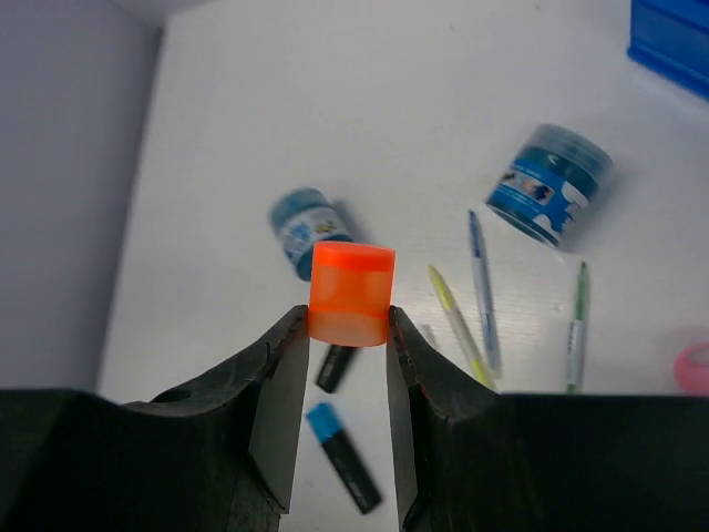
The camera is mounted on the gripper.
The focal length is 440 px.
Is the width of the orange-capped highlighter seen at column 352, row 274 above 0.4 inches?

yes

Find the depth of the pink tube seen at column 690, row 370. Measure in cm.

The depth is 26.9 centimeters.

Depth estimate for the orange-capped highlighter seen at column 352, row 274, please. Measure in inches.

It's 5.2 inches away.

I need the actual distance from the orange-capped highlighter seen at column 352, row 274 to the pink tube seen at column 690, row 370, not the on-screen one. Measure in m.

My estimate is 0.257 meters.

